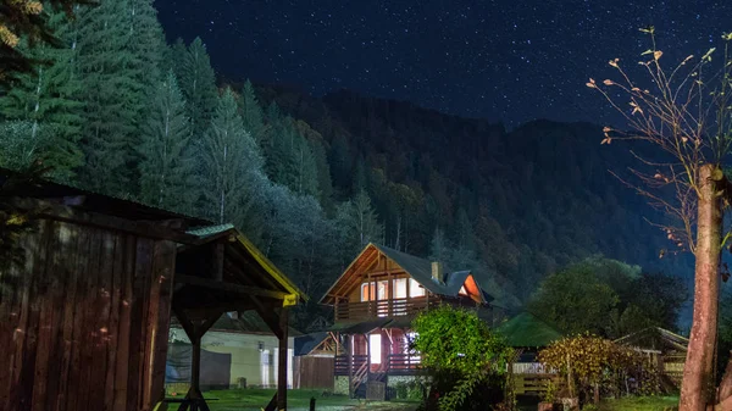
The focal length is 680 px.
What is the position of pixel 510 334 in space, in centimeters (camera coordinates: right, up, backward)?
(667, -597, -3145)

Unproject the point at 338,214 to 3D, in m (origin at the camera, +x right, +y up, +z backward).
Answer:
(-2.89, -0.90, -71.88)

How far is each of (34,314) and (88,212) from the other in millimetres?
1645

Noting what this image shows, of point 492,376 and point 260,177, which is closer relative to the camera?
point 492,376

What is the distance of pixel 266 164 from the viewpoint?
76375 millimetres

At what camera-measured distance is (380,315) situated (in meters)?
45.3

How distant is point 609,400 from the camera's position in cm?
2094

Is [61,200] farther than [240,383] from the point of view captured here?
No

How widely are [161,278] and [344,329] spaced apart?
108 ft

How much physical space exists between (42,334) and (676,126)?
33.2 ft

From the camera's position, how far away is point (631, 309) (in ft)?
143

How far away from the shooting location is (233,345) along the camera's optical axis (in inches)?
1679

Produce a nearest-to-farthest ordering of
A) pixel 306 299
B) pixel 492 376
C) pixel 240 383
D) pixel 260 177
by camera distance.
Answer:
pixel 306 299 → pixel 492 376 → pixel 240 383 → pixel 260 177

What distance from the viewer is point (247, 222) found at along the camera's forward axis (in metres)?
58.2

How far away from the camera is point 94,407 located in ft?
34.4

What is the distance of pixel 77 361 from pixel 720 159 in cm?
1018

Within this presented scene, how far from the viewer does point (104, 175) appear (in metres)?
47.7

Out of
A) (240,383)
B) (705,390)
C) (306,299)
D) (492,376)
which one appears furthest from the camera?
(240,383)

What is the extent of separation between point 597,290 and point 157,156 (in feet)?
108

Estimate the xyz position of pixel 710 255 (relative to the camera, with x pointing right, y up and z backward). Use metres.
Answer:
(4.99, -0.72, -9.88)

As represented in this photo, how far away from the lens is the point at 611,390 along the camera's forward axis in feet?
74.5

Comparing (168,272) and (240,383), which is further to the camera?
(240,383)

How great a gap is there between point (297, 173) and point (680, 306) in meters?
40.1
